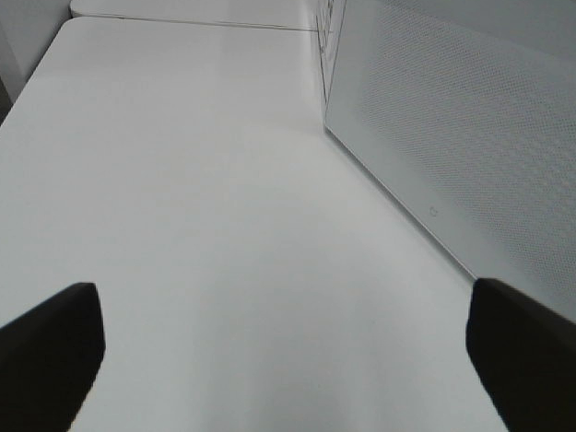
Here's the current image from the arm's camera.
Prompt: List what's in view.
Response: A pale flat surface, a grey textured panel and two dark gripper fingers.

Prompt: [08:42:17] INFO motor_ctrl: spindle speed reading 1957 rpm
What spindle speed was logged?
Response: 1957 rpm

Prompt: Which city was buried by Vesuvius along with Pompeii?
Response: Herculaneum

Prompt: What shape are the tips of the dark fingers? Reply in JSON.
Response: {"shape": "rounded"}

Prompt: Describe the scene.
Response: A plain, pale surface fills most of the view, with thin seams along its far side. A grey, finely textured panel with a pale lower edge slants across the upper right. Two dark gripper fingers show at the lower left and right edges.

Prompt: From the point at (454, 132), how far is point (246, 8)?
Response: ~18.4 inches

